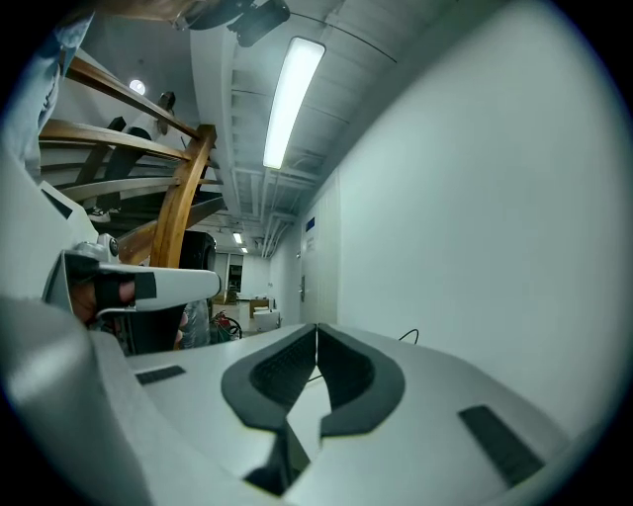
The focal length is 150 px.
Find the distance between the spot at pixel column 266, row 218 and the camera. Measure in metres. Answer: 2.90 meters
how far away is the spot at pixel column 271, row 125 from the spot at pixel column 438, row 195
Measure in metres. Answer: 1.16 meters
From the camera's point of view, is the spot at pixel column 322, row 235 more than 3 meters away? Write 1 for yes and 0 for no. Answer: 0
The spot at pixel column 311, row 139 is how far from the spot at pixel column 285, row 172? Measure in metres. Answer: 0.44 meters
